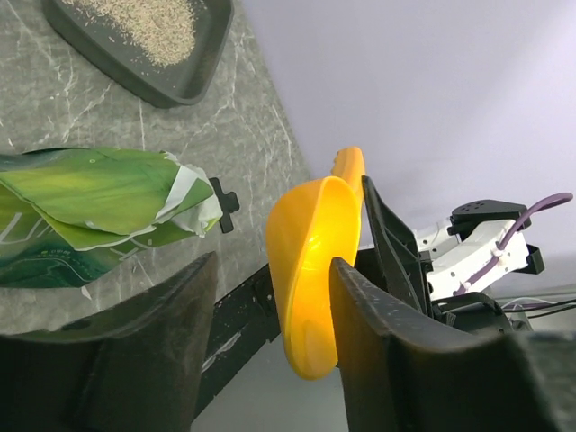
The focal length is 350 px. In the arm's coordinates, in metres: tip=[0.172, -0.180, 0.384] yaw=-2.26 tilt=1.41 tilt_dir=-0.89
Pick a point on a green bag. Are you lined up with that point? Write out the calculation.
Green bag: pixel (81, 209)
Spot straight below the gripper: (11, 326)
Error right in the image ≈ -0.051 m (measured in the arm's xy plane; from this camera angle, the point appears right of the landing spot)
Error up in the image ≈ 0.032 m
Image right, in the arm's axes = (cos(yaw), sin(yaw)) = (cos(-2.26), sin(-2.26)) = (-0.636, -0.772)
Image up, in the arm's axes = (-sin(yaw), cos(yaw)) = (0.772, -0.636)
Move = error right · image right + error up · image up = -0.051 · (-0.636, -0.772) + 0.032 · (0.772, -0.636) = (0.057, 0.019) m
Target = tip + move = (0.172, -0.180) + (0.057, 0.019) = (0.229, -0.161) m
Distance to move = √(0.057² + 0.019²) = 0.060 m
Lined up (within 0.02 m)? 0.060 ≥ 0.02, so no
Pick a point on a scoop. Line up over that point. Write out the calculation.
Scoop: pixel (301, 222)
Spot straight below the gripper: (11, 326)
Error right in the image ≈ 0.013 m
Error up in the image ≈ 0.021 m
Image right, in the arm's axes = (cos(yaw), sin(yaw)) = (cos(-2.26), sin(-2.26)) = (-0.636, -0.772)
Image up, in the arm's axes = (-sin(yaw), cos(yaw)) = (0.772, -0.636)
Move = error right · image right + error up · image up = 0.013 · (-0.636, -0.772) + 0.021 · (0.772, -0.636) = (0.008, -0.023) m
Target = tip + move = (0.172, -0.180) + (0.008, -0.023) = (0.180, -0.203) m
Distance to move = √(0.008² + (-0.023)²) = 0.024 m
Lined up to begin with (within 0.02 m)? 0.024 ≥ 0.02, so no
